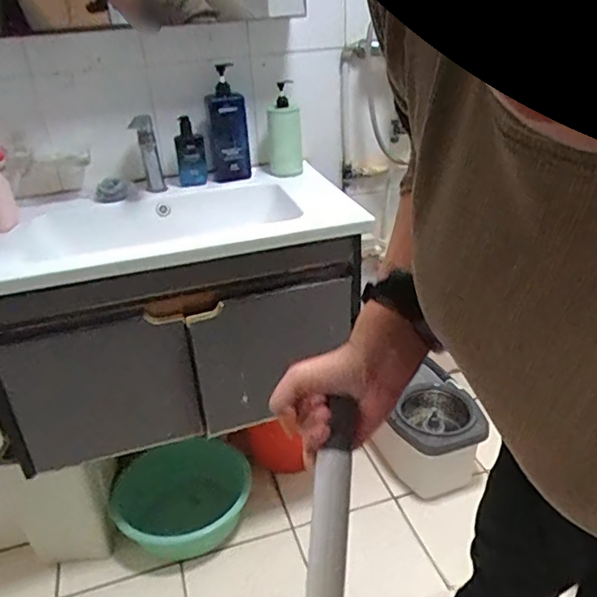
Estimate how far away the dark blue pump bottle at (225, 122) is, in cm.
140.6
